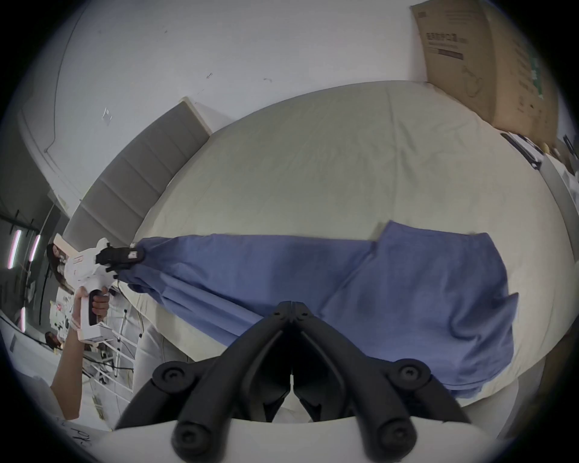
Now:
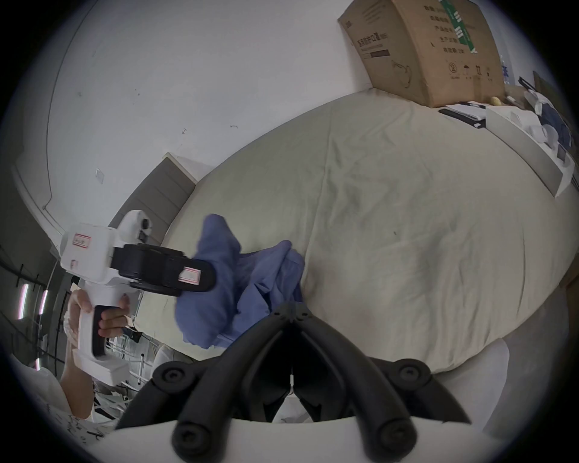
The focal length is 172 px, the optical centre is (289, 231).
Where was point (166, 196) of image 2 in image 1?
[175, 143]
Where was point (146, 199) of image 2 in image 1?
[152, 143]
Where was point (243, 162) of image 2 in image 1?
[275, 118]
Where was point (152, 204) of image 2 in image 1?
[158, 150]
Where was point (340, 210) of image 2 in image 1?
[424, 206]
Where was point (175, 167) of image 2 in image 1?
[191, 113]
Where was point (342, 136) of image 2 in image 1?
[409, 120]
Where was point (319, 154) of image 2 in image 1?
[384, 130]
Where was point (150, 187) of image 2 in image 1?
[159, 131]
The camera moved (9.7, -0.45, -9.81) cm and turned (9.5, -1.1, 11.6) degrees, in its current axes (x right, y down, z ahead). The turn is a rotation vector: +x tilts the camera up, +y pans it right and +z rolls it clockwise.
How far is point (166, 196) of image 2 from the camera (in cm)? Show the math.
In image 1: (175, 143)
Lens distortion: too large to triangulate
Estimated depth ≈ 99.5 cm
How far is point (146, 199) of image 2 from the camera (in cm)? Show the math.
In image 1: (152, 143)
Lens distortion: too large to triangulate
Estimated depth ≈ 84.7 cm
